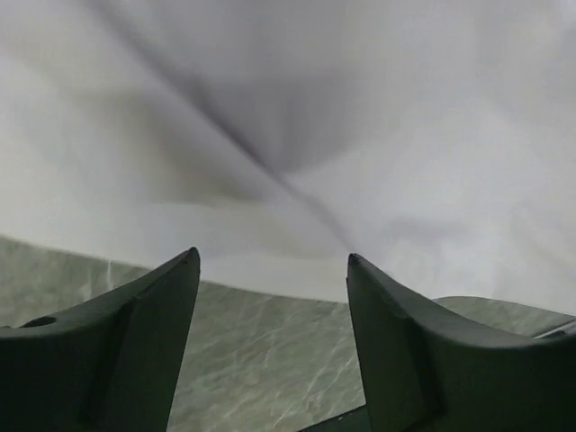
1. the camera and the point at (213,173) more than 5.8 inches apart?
Yes
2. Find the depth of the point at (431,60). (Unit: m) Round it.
That's 0.20 metres.
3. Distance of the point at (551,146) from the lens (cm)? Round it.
That's 28 centimetres.
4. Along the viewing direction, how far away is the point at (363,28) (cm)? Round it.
Approximately 18 centimetres.
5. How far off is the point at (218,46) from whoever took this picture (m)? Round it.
It's roughly 0.16 metres from the lens.
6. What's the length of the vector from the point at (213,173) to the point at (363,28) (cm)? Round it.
I get 11 centimetres.
